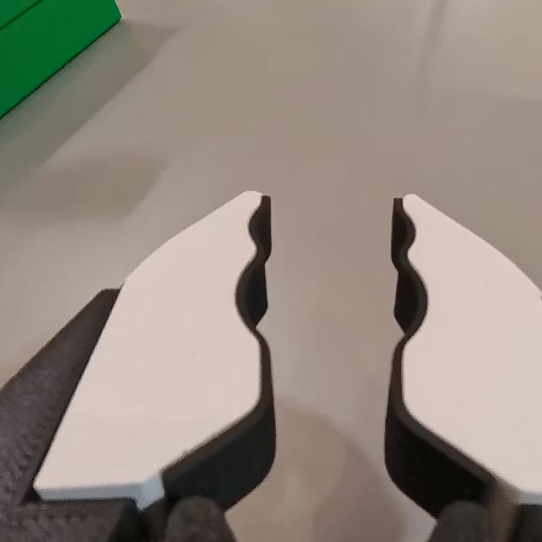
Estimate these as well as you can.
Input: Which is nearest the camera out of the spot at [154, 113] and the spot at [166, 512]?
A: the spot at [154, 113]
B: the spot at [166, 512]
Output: B
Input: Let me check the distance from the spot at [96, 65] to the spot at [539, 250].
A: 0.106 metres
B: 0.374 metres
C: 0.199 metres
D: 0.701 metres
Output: B
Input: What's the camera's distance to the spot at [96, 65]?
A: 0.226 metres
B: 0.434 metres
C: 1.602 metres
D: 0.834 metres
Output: B
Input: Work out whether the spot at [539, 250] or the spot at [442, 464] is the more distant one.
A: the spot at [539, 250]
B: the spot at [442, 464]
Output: A
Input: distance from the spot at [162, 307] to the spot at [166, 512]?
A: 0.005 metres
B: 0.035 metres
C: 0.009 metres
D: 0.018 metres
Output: B
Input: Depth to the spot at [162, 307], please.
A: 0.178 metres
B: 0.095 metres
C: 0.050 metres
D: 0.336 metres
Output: B
